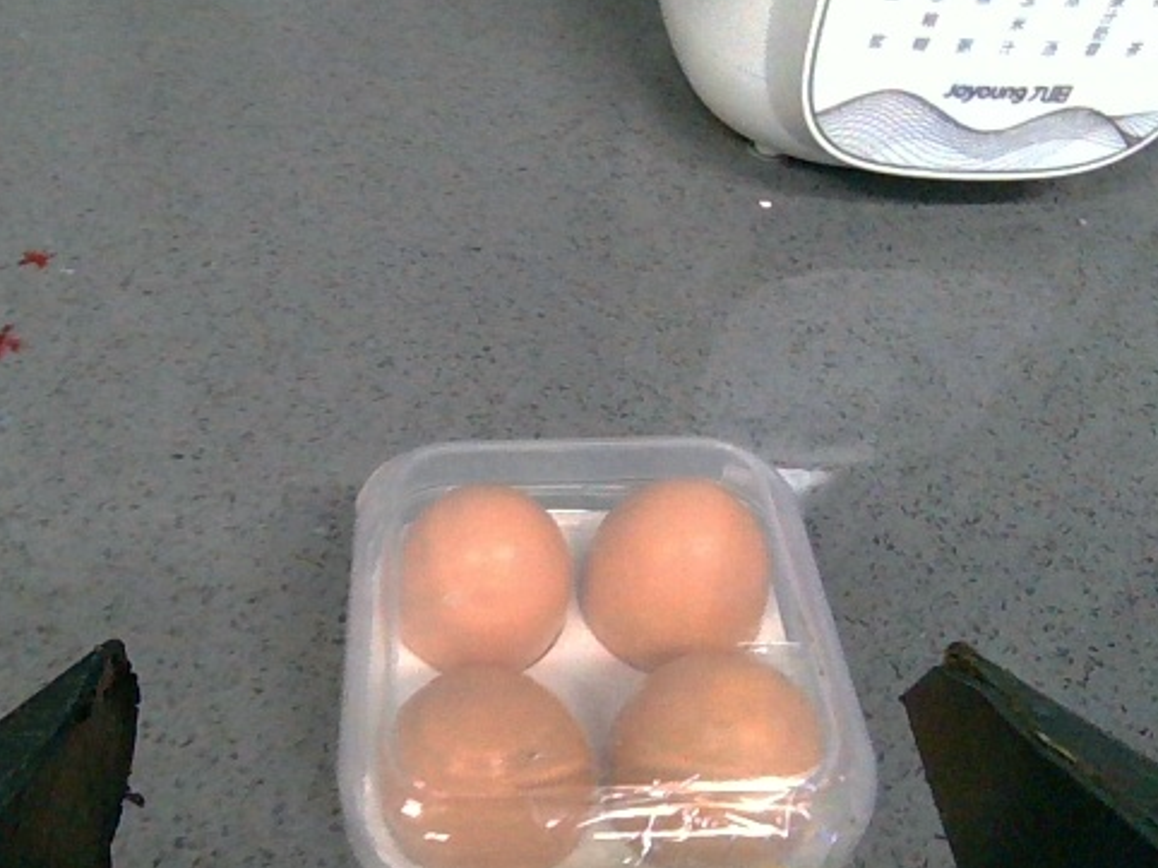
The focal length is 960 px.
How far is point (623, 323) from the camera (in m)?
0.344
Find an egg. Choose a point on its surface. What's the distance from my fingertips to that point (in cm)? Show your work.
Where the fingertips would meet: at (525, 678), depth ≈ 10.2 cm
Egg: at (673, 580), depth ≈ 20.4 cm
Forward = object depth - fingertip depth = 20.4 - 10.2 = 10.2 cm
Right of the fingertips ≈ 4.1 cm
Down from the fingertips ≈ 0.1 cm
Straight-line distance = √(forward² + right² + down²) = √(10.2² + 4.1² + 0.1²) = 11.0 cm
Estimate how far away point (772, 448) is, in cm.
30.6
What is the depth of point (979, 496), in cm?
29.4
